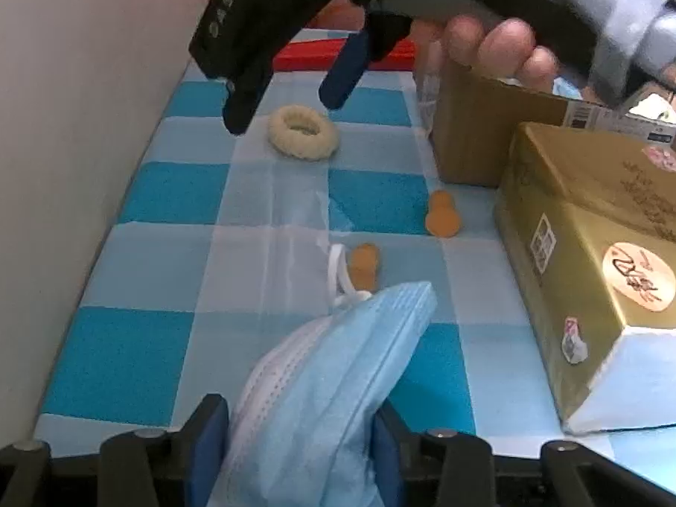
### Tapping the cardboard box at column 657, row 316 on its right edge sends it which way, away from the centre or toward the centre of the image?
Toward the centre

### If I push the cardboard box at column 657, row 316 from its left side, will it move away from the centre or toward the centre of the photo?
Away from the centre

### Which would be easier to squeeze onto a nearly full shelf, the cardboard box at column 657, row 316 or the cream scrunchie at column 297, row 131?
The cream scrunchie

